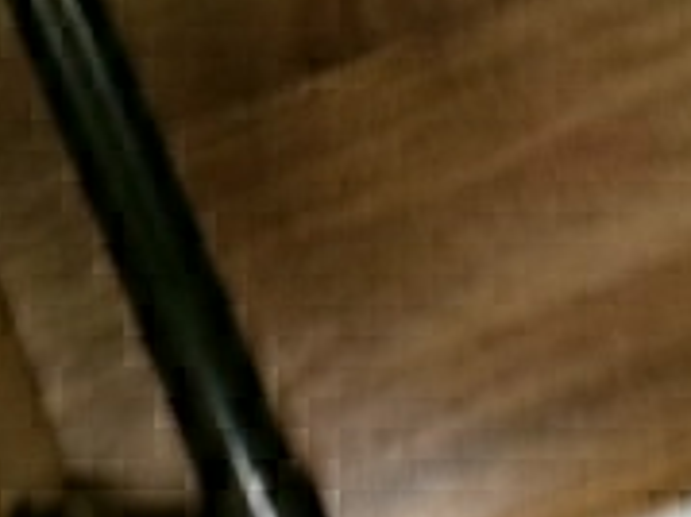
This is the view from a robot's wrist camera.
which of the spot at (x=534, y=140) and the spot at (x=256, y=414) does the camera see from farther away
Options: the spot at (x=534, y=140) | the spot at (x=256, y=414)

the spot at (x=534, y=140)

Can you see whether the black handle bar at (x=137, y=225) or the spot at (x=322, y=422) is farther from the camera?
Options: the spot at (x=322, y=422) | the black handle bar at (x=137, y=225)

the spot at (x=322, y=422)

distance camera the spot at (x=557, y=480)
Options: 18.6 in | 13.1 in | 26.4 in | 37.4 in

13.1 in

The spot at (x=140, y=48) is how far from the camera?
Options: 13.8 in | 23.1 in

13.8 in

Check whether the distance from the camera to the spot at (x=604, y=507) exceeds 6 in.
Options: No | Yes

Yes

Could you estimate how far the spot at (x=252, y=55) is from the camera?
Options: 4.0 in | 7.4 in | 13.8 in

13.8 in

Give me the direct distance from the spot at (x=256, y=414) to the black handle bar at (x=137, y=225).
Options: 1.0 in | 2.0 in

2.0 in

